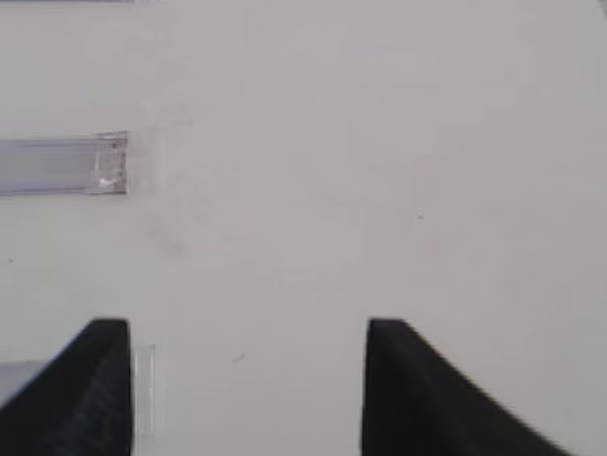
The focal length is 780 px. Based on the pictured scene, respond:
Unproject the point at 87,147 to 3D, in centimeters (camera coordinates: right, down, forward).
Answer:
(-11.3, -4.2, 40.3)

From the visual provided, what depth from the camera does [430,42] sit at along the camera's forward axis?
0.473 meters

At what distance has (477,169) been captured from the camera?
1.372ft

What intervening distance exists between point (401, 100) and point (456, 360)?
0.157 m

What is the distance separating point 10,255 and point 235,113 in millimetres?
141

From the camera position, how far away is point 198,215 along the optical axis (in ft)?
1.262

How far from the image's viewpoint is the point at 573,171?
0.424m

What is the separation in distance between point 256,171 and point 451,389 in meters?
0.314

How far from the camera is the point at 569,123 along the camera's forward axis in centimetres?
44.4

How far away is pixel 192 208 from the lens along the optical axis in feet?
1.270

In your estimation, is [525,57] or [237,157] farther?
[525,57]

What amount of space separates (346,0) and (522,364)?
25.2cm

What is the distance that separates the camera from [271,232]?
382 millimetres

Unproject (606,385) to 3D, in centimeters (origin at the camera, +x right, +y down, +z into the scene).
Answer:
(13.0, 6.8, 35.3)

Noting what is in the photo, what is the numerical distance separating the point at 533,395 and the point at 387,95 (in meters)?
0.182

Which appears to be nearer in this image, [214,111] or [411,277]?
[411,277]

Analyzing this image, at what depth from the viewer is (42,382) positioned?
0.310ft

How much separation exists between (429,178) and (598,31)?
16.7cm

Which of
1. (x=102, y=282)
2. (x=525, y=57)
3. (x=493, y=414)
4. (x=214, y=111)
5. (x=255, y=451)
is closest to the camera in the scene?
(x=493, y=414)

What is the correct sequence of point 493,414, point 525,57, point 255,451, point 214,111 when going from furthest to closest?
point 525,57 > point 214,111 > point 255,451 > point 493,414

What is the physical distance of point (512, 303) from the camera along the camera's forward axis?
0.372 meters

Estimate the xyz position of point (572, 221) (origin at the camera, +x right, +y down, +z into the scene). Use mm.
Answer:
(133, -3, 404)

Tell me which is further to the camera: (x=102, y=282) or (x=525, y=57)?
(x=525, y=57)
